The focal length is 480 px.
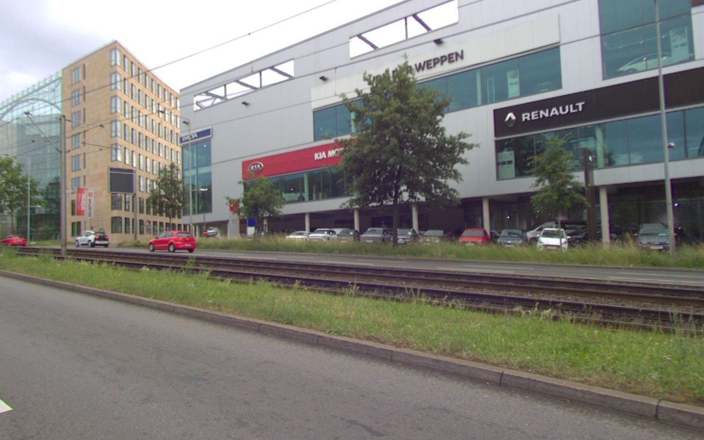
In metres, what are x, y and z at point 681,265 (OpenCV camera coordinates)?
(13.28, 1.80, 19.99)

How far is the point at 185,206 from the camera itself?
44176 mm

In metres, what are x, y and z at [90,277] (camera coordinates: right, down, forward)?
(-6.89, 1.48, 12.39)

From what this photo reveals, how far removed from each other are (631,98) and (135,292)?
103ft

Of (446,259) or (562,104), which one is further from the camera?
(562,104)

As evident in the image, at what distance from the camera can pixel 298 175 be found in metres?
47.3

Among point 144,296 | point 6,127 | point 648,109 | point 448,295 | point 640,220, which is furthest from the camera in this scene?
point 640,220

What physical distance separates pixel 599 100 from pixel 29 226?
6566cm

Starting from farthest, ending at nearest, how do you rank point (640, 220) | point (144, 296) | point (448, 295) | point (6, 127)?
point (640, 220)
point (6, 127)
point (448, 295)
point (144, 296)

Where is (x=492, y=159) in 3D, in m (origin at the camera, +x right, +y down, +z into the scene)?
(10.28, -4.35, 35.70)

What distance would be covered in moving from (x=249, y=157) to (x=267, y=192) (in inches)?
587

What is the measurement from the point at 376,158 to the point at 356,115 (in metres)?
3.72

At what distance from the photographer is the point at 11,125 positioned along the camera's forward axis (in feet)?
81.5

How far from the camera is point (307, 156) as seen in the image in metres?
46.5

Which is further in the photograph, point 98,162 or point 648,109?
point 98,162

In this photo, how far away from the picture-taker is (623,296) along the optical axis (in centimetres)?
1003

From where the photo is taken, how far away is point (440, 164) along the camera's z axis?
27.0m

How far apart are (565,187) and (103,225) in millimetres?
65205

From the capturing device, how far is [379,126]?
90.4 ft

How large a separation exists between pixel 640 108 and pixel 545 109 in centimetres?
558

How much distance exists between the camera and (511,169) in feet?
152

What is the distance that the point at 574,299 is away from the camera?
9.96m

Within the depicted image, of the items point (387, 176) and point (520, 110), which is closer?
point (387, 176)
